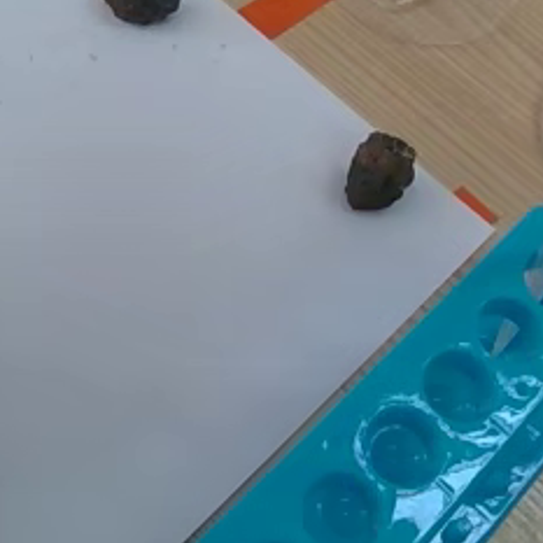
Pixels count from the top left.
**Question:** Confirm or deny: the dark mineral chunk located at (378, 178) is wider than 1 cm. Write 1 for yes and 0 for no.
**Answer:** 1

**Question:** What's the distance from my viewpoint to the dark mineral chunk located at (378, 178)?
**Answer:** 0.322 m

